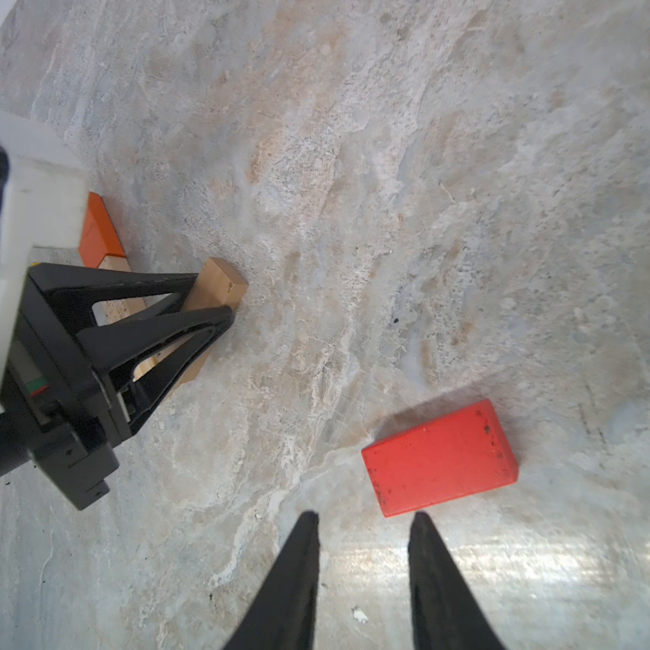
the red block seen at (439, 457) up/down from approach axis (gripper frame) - Down: 0.027 m.
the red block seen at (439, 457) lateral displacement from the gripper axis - Right: 0.029 m.
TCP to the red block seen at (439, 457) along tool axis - 0.051 m.
